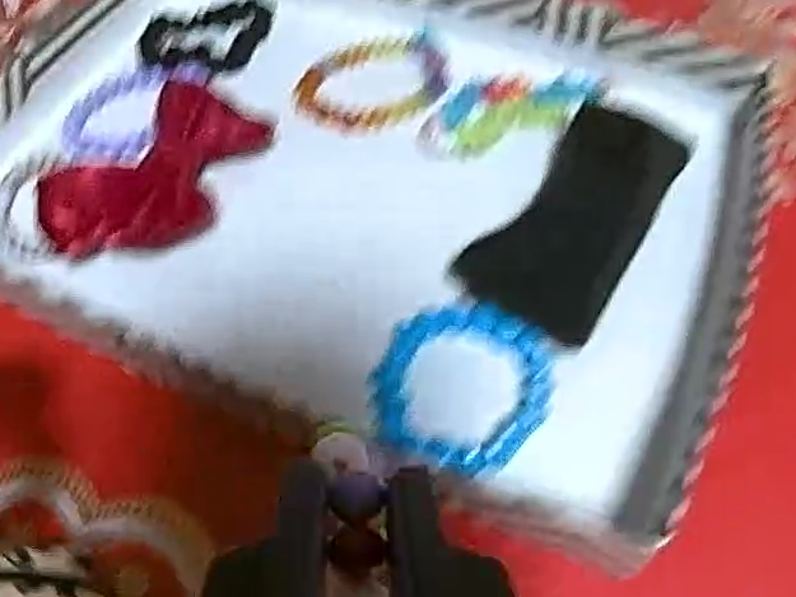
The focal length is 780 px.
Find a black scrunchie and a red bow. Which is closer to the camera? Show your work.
Black scrunchie: at (219, 38), depth ≈ 39.1 cm
Red bow: at (92, 205), depth ≈ 30.1 cm
Depths: 30.1 < 39.1
Closer: red bow
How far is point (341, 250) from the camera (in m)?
0.301
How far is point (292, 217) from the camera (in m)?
0.313
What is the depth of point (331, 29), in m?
0.388
